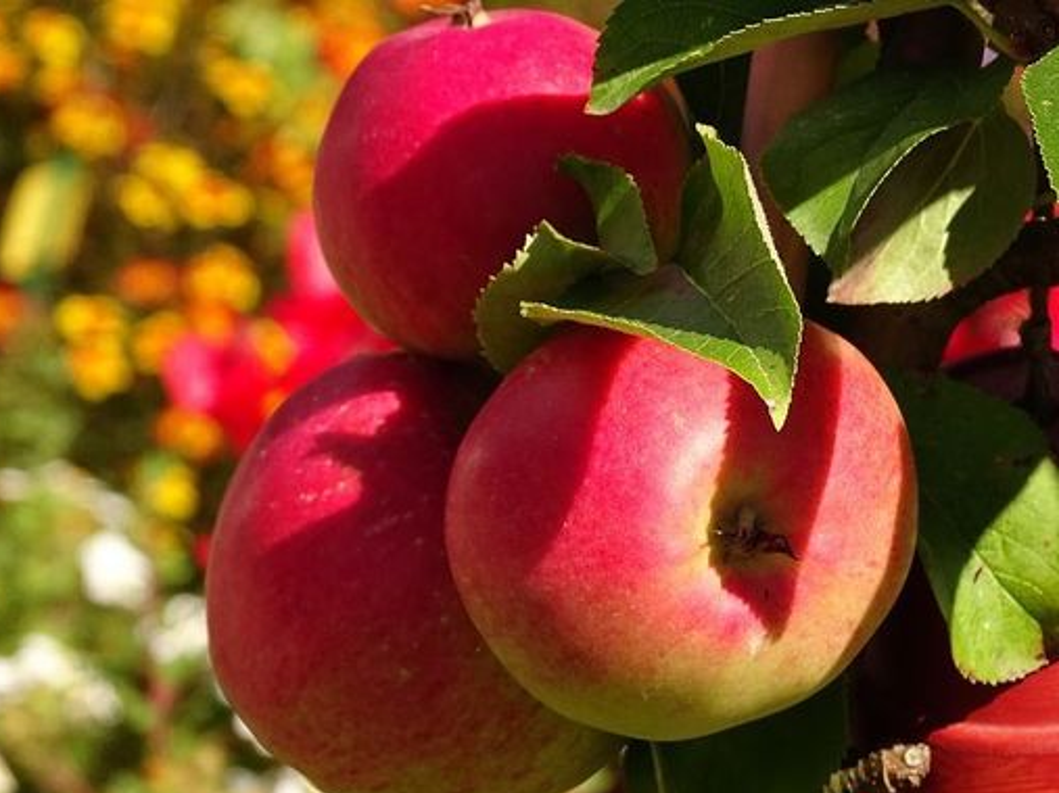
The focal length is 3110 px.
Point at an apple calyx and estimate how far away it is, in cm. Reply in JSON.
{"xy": [750, 537], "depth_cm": 46.3}
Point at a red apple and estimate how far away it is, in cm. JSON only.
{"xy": [677, 529], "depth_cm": 46.3}
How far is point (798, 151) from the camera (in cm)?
49.0
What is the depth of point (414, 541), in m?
0.513
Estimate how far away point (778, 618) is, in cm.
46.7
